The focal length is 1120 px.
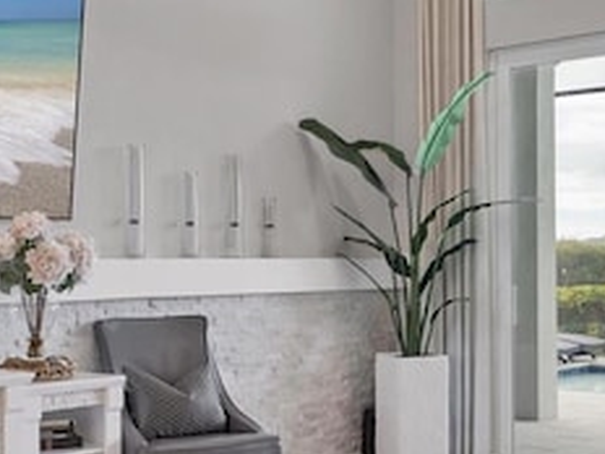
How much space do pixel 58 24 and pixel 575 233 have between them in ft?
9.67

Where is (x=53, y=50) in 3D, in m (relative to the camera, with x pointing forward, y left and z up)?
(4.81, 1.05, 0.74)

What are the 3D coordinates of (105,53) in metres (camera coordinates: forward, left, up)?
(5.13, 0.89, 0.78)

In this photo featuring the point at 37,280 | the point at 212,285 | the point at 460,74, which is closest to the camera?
the point at 37,280

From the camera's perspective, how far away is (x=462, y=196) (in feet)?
20.8

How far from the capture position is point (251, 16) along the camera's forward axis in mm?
5893

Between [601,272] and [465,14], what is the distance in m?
1.63

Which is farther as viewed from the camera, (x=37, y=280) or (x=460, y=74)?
(x=460, y=74)

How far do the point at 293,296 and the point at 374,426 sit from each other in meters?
0.92

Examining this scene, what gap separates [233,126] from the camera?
573 centimetres

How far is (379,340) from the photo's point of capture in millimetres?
6560

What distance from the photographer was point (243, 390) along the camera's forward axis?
566 centimetres

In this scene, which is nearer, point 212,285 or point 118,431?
point 118,431

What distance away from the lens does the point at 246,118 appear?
5.81 meters

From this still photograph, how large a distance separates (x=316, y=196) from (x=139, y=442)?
7.29 feet

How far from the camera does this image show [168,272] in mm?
5220

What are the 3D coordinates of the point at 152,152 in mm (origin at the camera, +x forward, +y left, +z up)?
(5324, 705, 346)

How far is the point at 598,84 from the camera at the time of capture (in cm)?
604

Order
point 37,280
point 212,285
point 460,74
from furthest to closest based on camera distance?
point 460,74 → point 212,285 → point 37,280

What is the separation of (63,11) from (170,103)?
2.51 ft

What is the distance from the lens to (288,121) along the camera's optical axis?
6062 millimetres

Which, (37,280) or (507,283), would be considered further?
(507,283)

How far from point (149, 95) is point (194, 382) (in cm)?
138
